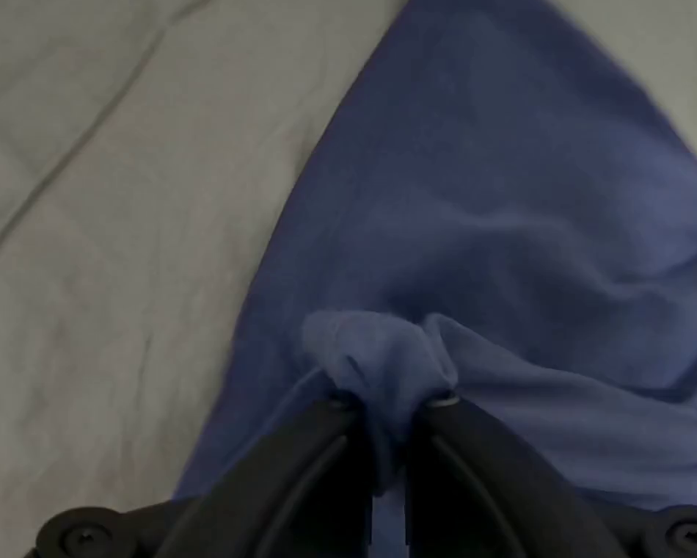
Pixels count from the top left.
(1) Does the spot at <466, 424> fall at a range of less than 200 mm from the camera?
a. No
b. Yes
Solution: b
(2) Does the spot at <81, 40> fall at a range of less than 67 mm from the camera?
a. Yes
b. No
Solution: b
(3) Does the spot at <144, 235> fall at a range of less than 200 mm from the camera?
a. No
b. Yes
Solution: b
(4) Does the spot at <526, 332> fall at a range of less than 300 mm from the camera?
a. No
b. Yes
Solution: b
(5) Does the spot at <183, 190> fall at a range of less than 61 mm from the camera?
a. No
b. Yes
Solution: a
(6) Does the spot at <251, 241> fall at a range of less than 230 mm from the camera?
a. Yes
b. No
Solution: a
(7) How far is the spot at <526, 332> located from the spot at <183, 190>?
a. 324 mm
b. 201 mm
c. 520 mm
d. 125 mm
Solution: d
